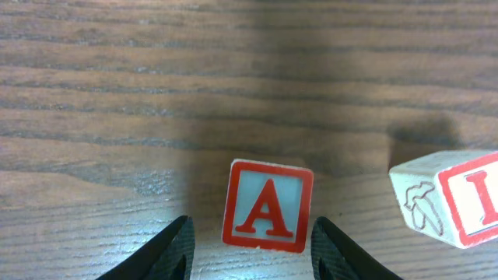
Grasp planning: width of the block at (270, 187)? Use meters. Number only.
0.028
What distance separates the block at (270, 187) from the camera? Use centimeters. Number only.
8.5
